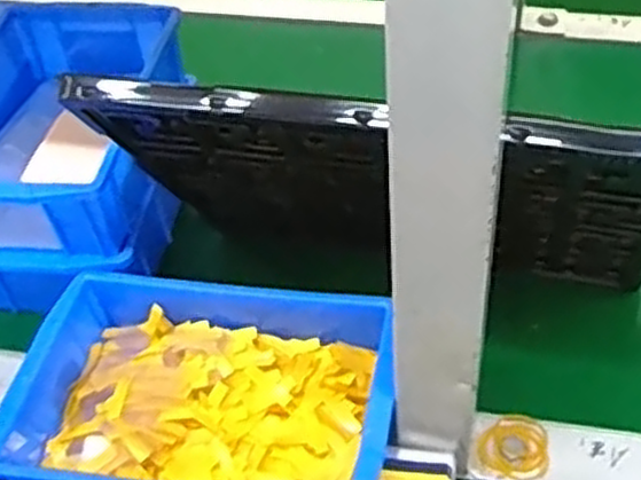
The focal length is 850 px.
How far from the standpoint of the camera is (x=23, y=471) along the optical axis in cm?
43.1

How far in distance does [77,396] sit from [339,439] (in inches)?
6.07

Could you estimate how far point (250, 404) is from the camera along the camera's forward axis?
1.537 ft

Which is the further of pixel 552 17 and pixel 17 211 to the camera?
pixel 552 17

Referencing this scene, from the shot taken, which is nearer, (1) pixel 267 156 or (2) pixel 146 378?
(1) pixel 267 156

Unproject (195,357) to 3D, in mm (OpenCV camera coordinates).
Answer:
(-71, 68, 492)

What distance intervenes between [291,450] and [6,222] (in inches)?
8.89

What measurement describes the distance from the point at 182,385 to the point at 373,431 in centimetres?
12.1

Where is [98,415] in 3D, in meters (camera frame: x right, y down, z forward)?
(-0.122, 0.096, 0.476)

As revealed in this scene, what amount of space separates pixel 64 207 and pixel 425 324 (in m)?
0.229

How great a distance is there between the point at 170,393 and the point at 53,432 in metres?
0.069

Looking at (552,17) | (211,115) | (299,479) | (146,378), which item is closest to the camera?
(211,115)

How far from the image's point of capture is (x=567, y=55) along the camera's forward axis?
740 mm

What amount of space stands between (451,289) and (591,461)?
6.88 inches

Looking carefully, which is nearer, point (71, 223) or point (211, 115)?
point (211, 115)

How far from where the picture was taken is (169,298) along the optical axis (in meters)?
0.508

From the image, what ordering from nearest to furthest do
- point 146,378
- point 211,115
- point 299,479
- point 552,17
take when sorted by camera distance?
point 211,115
point 299,479
point 146,378
point 552,17

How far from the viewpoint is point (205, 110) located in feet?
1.293

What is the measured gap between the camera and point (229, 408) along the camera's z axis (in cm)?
46.7

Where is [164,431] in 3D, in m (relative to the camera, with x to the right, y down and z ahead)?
(-0.083, 0.102, 0.457)

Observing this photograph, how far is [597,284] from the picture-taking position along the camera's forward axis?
0.531 m

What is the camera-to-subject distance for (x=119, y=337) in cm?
52.0

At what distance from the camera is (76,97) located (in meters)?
0.399
